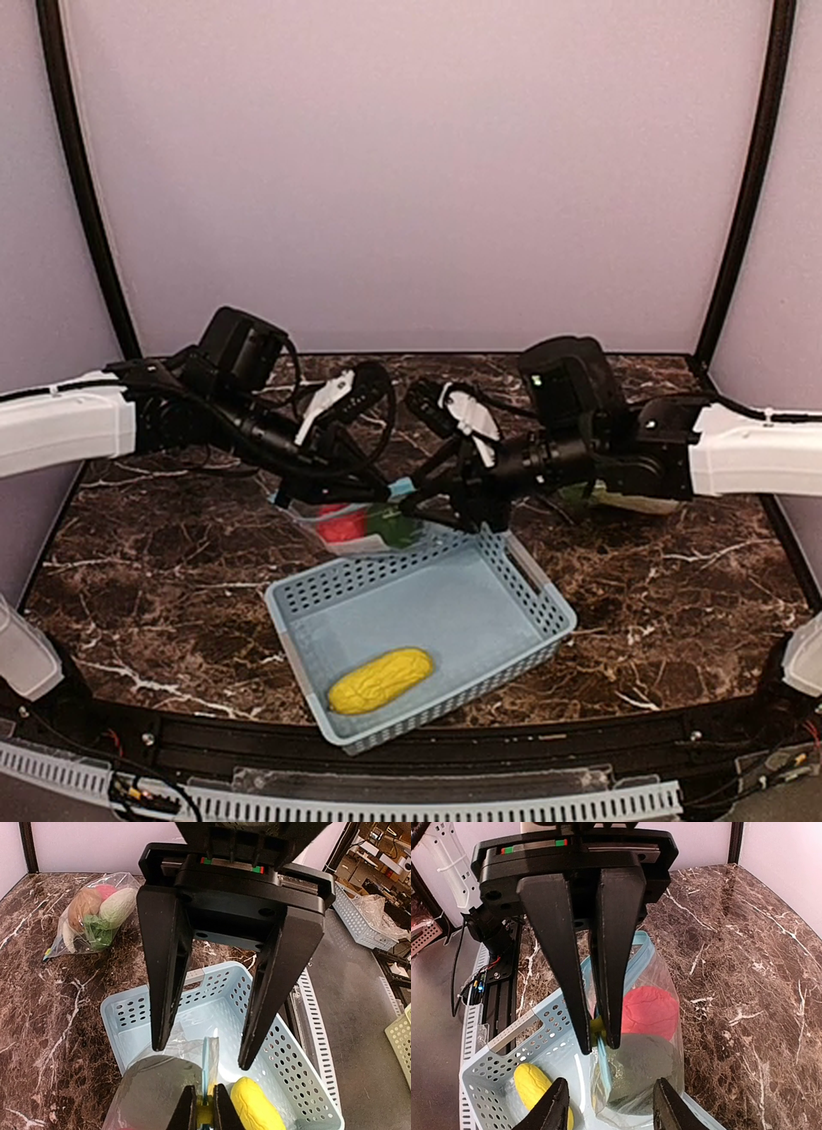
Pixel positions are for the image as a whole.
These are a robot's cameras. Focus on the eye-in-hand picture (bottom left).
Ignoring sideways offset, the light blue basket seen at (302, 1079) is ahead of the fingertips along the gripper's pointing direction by 0.12 m.
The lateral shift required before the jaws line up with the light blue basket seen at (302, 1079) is 0.14 m to the right.
